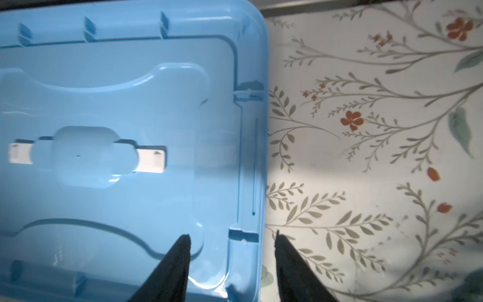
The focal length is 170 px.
[request] How far are the tips of the gripper jaws from the blue lid?
(1) 0.25 m
(2) 0.15 m
(3) 0.41 m
(4) 0.69 m
[reply] 2
